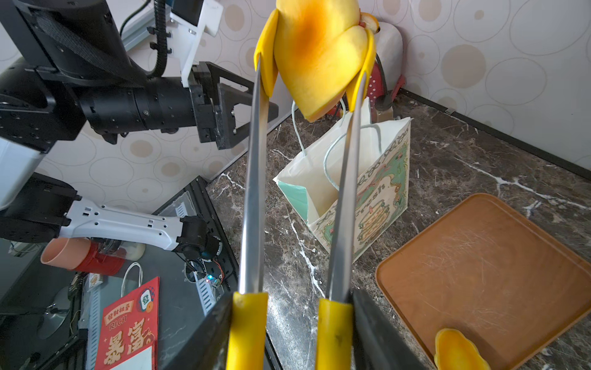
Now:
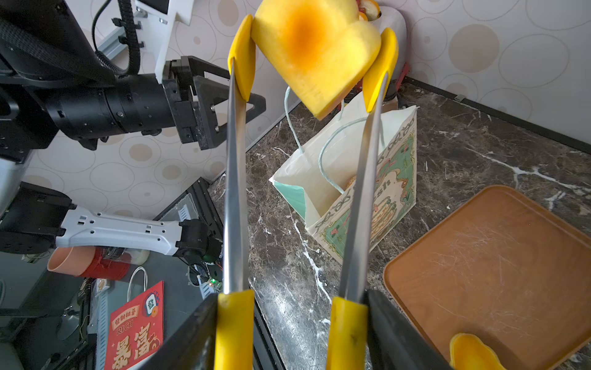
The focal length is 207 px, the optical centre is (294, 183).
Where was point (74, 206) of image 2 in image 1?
[79, 198]
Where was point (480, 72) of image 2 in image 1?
[468, 89]
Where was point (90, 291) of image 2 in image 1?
[82, 286]
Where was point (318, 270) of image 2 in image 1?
[313, 269]
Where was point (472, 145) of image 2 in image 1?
[460, 156]
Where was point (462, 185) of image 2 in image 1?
[450, 192]
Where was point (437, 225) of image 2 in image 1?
[426, 228]
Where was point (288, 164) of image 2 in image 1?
[291, 165]
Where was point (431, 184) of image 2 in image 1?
[422, 190]
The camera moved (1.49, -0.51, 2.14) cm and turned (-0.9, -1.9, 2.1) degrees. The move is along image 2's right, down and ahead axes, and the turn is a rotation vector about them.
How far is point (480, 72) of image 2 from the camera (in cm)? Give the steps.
Match in image 1: (468, 89)
Lens distortion: small, but non-square pixels can throw off triangulation
Depth ≈ 50.1 cm
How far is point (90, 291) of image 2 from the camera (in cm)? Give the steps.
Match in image 1: (82, 286)
Lens distortion: small, but non-square pixels can throw off triangulation
Depth ≈ 74.7 cm
